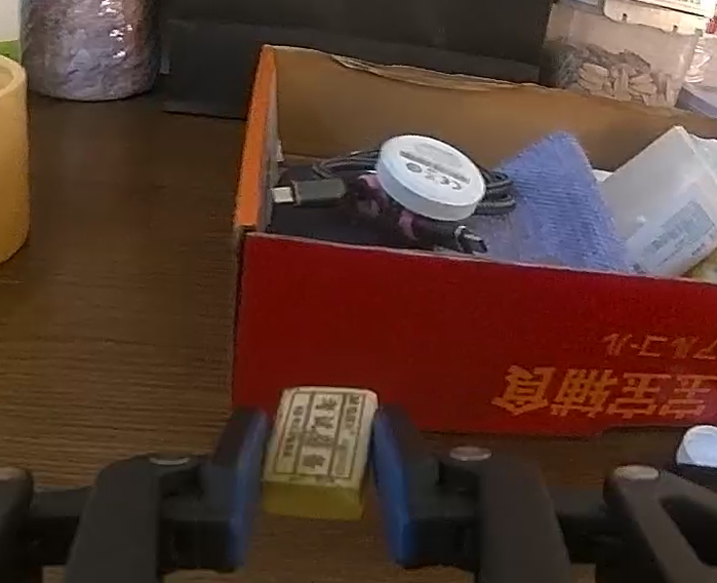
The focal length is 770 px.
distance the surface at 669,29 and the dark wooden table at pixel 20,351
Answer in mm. approximately 466 mm
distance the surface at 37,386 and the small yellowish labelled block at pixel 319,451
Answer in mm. approximately 153 mm
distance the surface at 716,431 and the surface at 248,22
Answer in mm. approximately 383 mm
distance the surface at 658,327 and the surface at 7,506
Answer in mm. approximately 212 mm
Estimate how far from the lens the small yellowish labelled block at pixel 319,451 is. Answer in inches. approximately 5.4 in
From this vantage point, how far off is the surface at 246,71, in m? approximately 0.496 m
